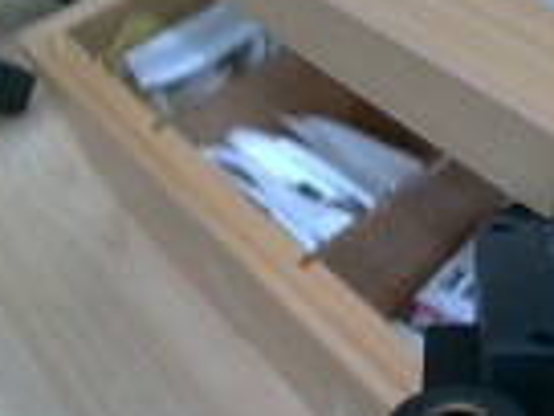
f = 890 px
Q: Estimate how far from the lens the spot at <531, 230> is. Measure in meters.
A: The depth is 0.093 m.
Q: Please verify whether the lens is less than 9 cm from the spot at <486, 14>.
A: no
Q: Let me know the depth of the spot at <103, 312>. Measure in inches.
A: 12.2 in or so.
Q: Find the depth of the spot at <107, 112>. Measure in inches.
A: 10.0 in from the camera.
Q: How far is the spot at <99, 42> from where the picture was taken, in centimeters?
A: I'd estimate 29.5 cm.
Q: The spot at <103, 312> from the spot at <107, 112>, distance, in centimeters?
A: The distance is about 8.3 cm.
